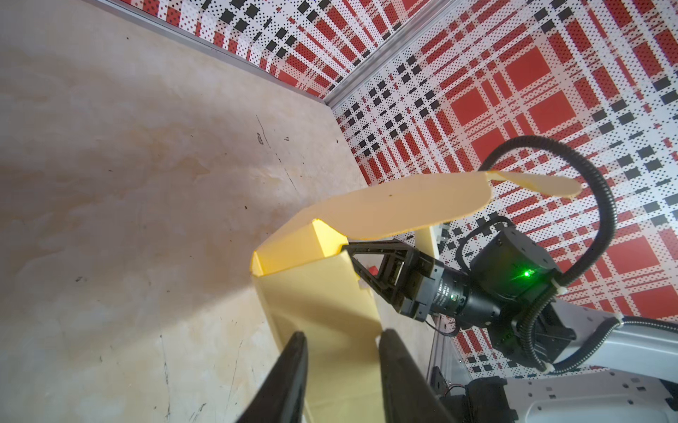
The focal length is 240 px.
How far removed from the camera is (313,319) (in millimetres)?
91

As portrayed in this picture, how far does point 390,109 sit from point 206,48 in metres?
0.505

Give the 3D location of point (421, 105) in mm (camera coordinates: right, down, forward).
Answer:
(226, -284, 702)

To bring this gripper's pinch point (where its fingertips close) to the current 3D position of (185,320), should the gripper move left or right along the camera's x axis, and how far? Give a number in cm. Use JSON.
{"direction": "left", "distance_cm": 14.4}

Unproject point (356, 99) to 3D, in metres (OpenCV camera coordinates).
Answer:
(0.039, -0.335, 0.780)

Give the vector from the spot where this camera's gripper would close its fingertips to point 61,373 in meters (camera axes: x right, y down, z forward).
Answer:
(-0.181, 0.048, 0.059)

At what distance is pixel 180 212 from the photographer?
0.254m

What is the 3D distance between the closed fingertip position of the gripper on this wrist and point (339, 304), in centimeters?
1.8

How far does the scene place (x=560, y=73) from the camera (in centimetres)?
56.2

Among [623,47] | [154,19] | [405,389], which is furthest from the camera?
[623,47]

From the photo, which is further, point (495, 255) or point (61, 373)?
point (495, 255)

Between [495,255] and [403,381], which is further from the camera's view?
[495,255]

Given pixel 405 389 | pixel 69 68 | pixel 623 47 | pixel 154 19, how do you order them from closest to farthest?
pixel 405 389 < pixel 69 68 < pixel 154 19 < pixel 623 47

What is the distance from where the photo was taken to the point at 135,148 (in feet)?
0.802

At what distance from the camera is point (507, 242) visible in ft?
0.834

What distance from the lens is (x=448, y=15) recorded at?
0.641 m

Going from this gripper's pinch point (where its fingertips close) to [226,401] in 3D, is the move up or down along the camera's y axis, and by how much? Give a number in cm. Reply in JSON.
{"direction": "down", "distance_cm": 11.3}

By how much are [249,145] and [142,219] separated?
0.636 ft

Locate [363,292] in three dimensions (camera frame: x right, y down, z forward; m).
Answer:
(0.007, 0.029, 0.090)

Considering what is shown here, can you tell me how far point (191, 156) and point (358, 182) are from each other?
45.7 centimetres

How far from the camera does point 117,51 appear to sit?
27.2 cm

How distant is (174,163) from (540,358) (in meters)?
0.464

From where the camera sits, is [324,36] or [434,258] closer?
[434,258]

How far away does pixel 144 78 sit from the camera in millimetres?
285

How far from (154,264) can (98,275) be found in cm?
3.6

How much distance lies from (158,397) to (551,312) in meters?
0.416

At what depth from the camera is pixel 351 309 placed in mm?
90
